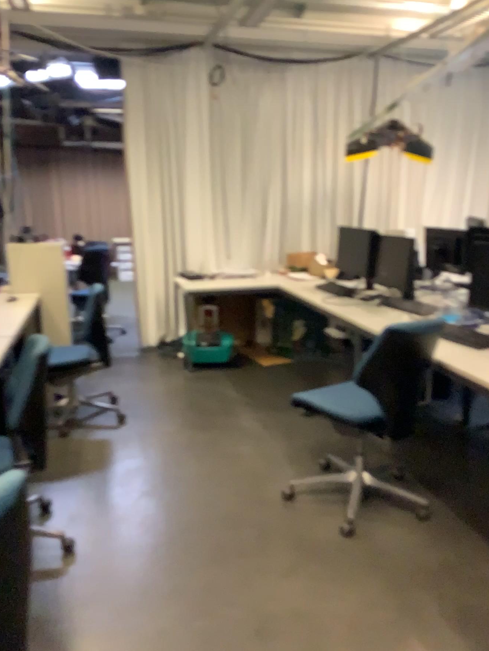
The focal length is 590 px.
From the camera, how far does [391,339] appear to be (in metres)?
2.38

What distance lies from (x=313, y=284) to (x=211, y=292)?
87 cm

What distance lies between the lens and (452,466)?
126 inches

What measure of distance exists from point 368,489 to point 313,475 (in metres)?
0.39

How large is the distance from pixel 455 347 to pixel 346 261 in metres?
2.15

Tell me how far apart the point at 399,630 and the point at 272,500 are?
0.96 meters

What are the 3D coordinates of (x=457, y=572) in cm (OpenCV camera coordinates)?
(85, 98, 233)

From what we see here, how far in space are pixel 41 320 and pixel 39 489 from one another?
2.00 meters

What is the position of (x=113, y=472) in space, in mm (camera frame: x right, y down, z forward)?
(-700, 789, 3170)

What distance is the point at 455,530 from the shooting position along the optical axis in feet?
8.57

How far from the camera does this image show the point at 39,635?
6.58ft

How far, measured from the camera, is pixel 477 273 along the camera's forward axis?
3.22m

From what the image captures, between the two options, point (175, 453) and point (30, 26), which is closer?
point (175, 453)

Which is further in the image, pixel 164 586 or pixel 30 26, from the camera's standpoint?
pixel 30 26

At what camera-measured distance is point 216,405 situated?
419 centimetres

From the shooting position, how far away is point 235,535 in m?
2.58

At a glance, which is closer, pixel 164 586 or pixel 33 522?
pixel 164 586

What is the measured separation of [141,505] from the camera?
284 centimetres

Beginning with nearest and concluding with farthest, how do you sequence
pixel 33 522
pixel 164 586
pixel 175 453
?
pixel 164 586, pixel 33 522, pixel 175 453

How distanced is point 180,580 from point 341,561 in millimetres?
651

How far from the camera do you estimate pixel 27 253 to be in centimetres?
464

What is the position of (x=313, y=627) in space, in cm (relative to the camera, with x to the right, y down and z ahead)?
(24, 104, 204)

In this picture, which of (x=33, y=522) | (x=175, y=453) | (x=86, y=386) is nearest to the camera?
(x=33, y=522)
